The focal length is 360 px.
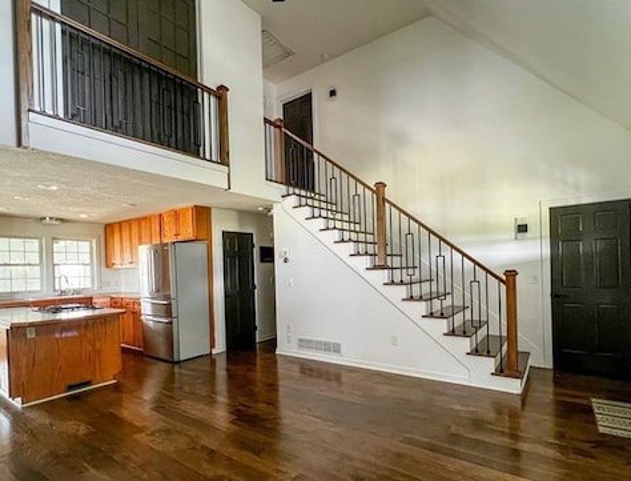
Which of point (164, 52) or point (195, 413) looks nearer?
point (195, 413)

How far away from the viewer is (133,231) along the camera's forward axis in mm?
6919

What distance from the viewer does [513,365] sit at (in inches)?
152

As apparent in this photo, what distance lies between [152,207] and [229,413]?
12.4ft

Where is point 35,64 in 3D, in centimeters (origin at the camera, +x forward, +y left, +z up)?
(328, 246, 152)

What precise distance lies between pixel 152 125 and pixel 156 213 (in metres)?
2.14

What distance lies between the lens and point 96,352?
426 centimetres

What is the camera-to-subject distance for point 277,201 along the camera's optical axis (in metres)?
5.70

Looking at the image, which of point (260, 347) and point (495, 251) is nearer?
point (495, 251)

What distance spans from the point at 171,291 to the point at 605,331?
572 centimetres

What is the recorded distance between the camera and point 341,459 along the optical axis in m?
2.49

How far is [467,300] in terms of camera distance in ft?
17.0

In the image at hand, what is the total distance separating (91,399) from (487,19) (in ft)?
19.5

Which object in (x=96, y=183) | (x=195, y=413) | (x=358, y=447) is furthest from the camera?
(x=96, y=183)

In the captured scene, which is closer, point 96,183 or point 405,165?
point 96,183

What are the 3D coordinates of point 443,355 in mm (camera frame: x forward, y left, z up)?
(4222, -1506, -1362)

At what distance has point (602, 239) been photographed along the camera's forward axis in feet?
14.5

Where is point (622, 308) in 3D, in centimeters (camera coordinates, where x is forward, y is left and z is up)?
(426, -355, -81)

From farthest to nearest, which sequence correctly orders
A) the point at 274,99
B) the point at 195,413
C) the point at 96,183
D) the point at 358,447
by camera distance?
the point at 274,99
the point at 96,183
the point at 195,413
the point at 358,447

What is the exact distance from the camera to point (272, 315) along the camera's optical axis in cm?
706

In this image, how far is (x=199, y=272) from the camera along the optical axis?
5763 mm

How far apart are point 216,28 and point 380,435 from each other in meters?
5.38

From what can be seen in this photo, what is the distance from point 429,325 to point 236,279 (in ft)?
11.5
